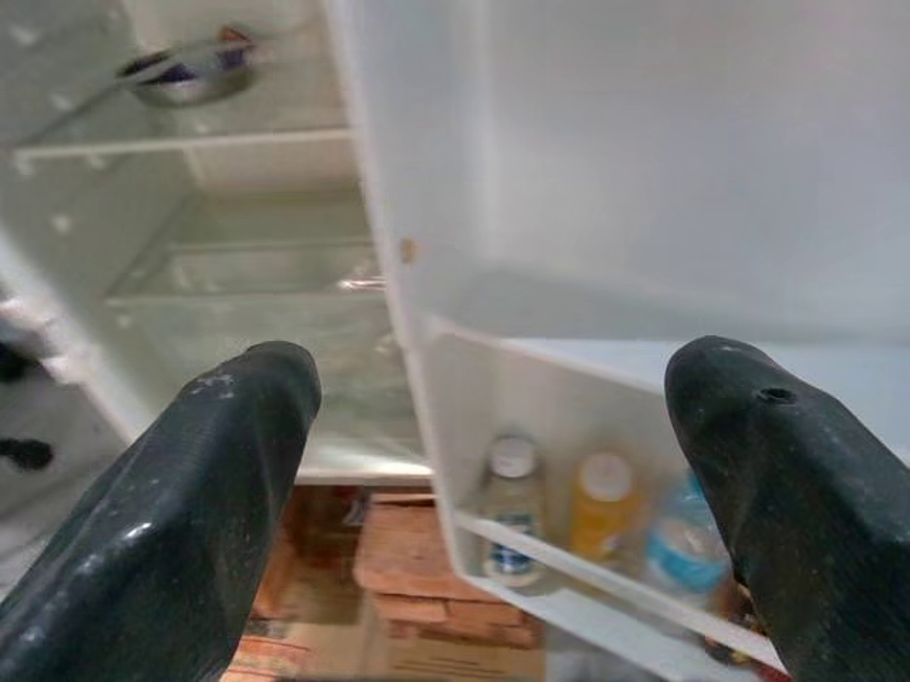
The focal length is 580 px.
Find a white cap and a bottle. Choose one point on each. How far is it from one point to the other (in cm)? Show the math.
White cap: at (514, 458), depth ≈ 51.2 cm
Bottle: at (605, 505), depth ≈ 46.3 cm
Gap across the image ≈ 7.4 cm
Depth gap = 51.2 − 46.3 = 4.9 cm
Straight-line distance = √(gap across the image² + depth gap²) = √(7.4² + 4.9²) = 8.9 cm
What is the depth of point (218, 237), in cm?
79.2
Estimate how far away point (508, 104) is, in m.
0.31
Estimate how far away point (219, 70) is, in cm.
59.9
